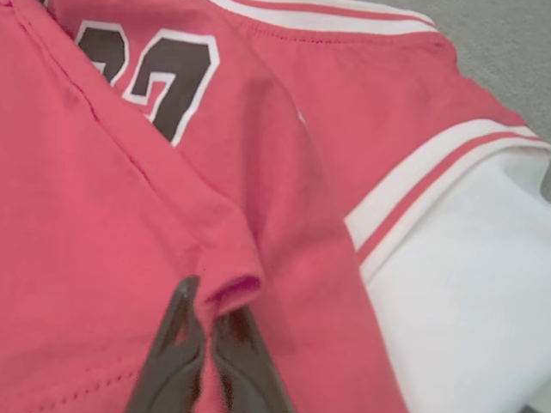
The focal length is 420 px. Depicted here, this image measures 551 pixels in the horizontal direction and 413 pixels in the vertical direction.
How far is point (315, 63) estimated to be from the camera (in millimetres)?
187

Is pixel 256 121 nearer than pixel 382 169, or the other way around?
pixel 256 121

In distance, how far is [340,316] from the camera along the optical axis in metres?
0.105

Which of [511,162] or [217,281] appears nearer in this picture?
[217,281]

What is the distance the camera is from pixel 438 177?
0.145 m

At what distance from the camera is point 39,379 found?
8.8 cm

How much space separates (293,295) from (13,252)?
0.079m

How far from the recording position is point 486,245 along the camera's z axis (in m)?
0.132

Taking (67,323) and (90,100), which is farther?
(90,100)

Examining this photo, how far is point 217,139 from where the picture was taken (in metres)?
0.118

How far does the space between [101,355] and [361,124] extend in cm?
12.2

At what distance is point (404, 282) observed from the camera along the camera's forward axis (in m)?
0.124

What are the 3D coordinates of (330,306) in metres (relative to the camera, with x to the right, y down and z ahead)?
(0.014, 0.025, 0.105)

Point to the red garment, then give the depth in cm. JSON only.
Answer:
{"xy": [1, 228], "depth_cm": 11.2}

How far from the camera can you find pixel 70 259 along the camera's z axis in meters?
0.110

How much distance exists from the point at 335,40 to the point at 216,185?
11.6cm

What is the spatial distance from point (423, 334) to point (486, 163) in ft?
0.216

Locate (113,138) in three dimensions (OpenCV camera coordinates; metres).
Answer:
(-0.051, -0.022, 0.131)
